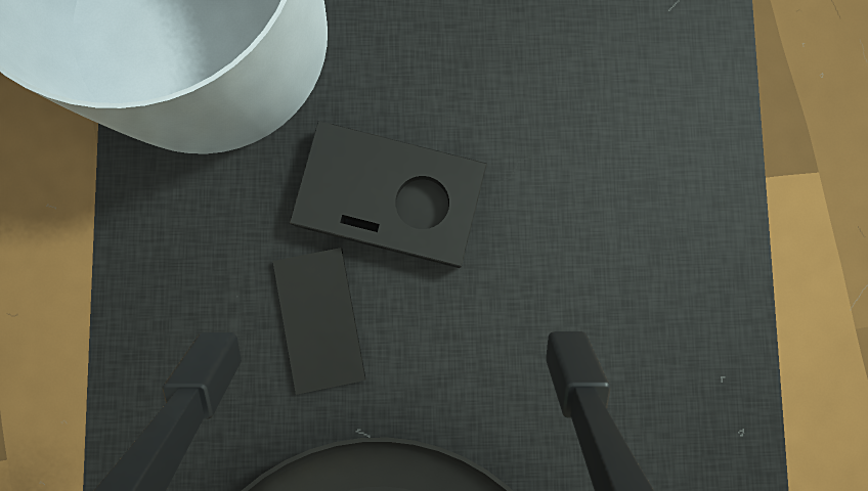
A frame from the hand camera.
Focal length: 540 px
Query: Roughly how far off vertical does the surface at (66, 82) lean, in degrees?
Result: 4
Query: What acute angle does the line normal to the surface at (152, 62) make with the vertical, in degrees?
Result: 0
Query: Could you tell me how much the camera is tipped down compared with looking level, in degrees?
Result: 85
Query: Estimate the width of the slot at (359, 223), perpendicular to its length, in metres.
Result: 0.004
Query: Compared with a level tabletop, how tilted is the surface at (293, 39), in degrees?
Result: 89
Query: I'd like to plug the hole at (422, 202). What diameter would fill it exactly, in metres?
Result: 0.026
